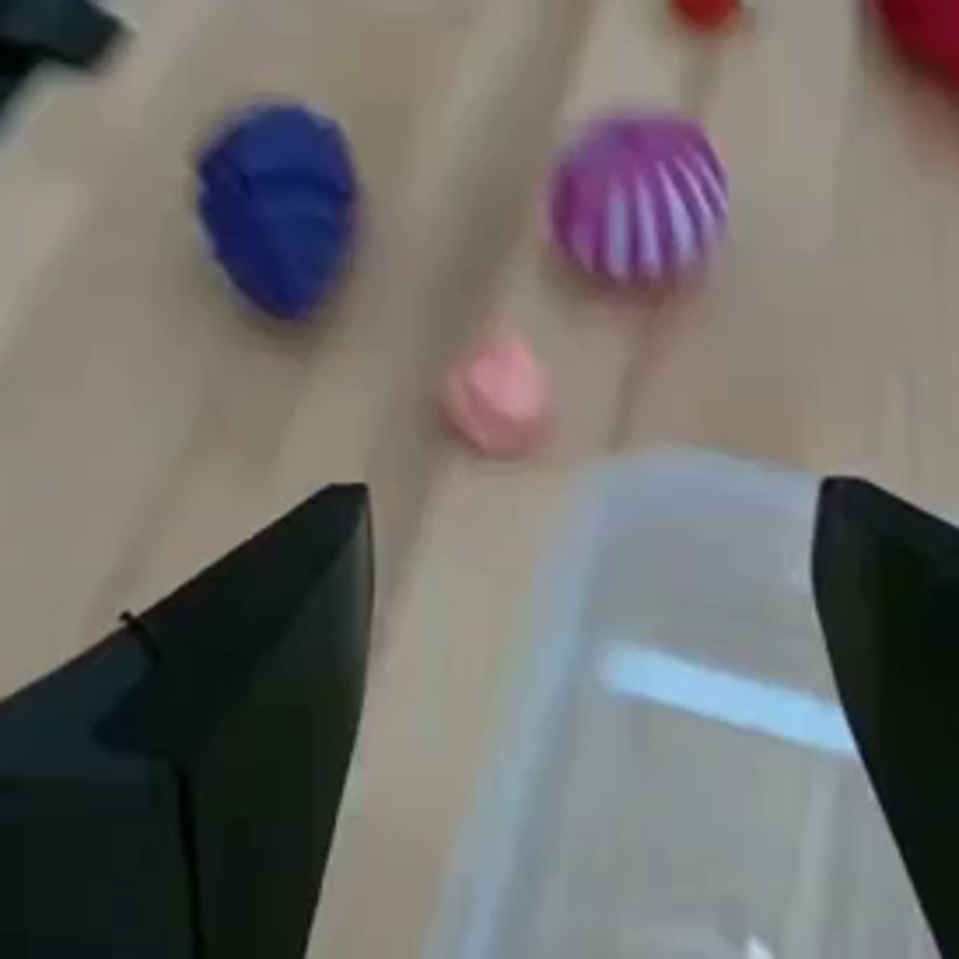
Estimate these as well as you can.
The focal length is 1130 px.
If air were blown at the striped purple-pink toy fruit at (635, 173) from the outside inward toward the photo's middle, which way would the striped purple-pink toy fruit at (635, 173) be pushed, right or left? left
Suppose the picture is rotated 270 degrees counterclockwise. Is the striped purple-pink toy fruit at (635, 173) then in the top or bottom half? bottom
